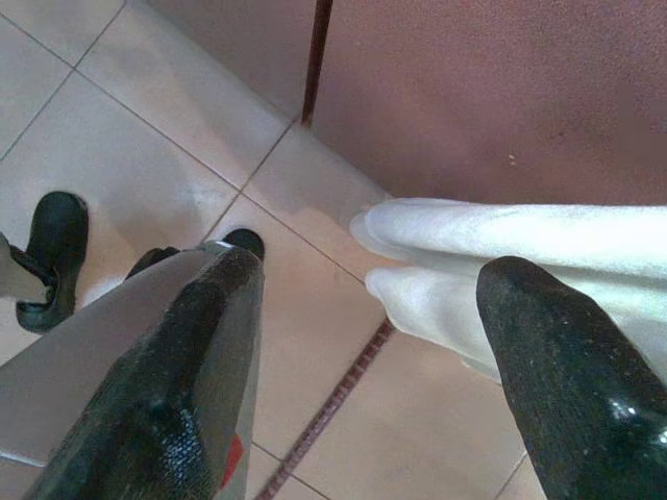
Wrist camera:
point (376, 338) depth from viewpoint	64.2 cm
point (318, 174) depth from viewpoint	64.1 cm
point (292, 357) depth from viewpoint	64.1 cm
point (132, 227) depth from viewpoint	61.7 cm
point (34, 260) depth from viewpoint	55.0 cm
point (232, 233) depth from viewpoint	62.2 cm
